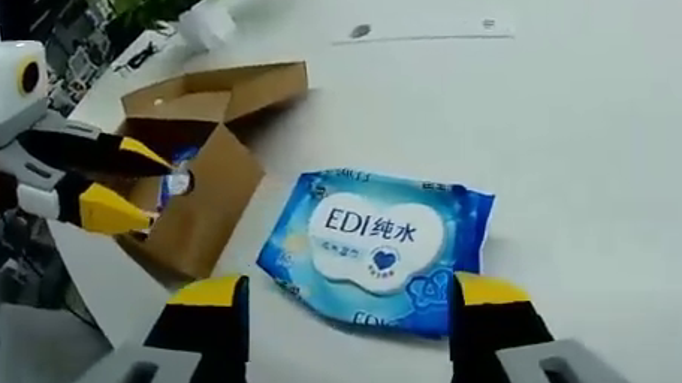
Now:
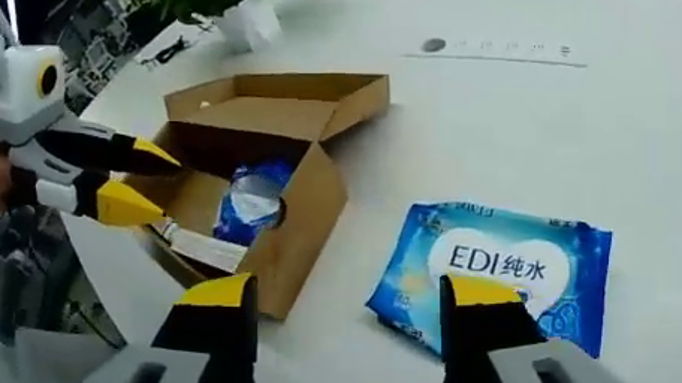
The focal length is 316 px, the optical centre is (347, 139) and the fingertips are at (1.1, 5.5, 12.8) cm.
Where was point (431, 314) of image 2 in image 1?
[307, 272]
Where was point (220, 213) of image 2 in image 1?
[160, 194]
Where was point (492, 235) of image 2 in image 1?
[368, 199]
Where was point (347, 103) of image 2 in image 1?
[247, 89]
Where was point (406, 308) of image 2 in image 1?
[287, 266]
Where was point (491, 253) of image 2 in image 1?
[363, 215]
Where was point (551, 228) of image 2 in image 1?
[425, 191]
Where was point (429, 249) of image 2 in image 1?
[312, 212]
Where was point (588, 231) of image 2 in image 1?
[465, 194]
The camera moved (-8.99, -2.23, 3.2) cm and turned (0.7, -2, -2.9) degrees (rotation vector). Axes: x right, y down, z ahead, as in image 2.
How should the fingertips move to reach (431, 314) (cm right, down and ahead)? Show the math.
Same point in image 1: (307, 272)
Lens distortion: too large to triangulate
Depth by eye ~ 19.8 cm
Right of the camera ~ 6.1 cm
Down from the camera ~ 12.8 cm
From the fingertips = (right, down, depth) - fingertips = (6.1, 12.8, 19.8) - (1.1, 5.5, 12.8) = (5.0, 7.3, 7.0) cm
Between the fingers? no
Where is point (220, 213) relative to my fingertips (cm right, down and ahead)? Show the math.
Same point in image 1: (160, 194)
Lens distortion: too large to triangulate
Depth by eye ~ 33.1 cm
Right of the camera ~ -14.4 cm
Down from the camera ~ 8.4 cm
From the fingertips = (right, down, depth) - fingertips = (-14.4, 8.4, 33.1) - (1.1, 5.5, 12.8) = (-15.5, 2.9, 20.3) cm
Between the fingers? no
